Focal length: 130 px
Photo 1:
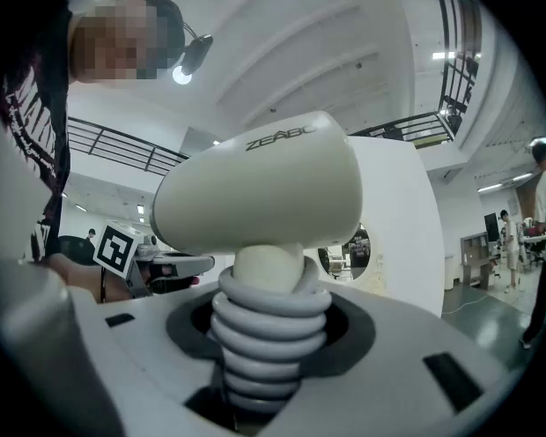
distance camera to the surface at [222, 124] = 397.5 centimetres
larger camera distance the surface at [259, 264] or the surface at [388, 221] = the surface at [388, 221]
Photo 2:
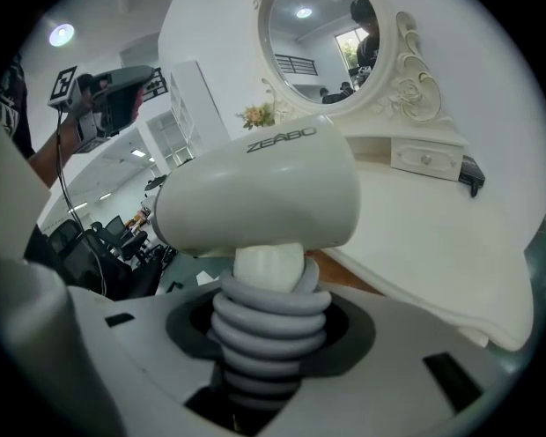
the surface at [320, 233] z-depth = 7.2 centimetres
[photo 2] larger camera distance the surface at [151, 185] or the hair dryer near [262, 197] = the surface at [151, 185]
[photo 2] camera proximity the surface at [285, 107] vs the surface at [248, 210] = the surface at [248, 210]
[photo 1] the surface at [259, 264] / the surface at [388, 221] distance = 115.3 centimetres
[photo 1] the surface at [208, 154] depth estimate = 8.2 centimetres
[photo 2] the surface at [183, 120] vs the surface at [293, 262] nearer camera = the surface at [293, 262]
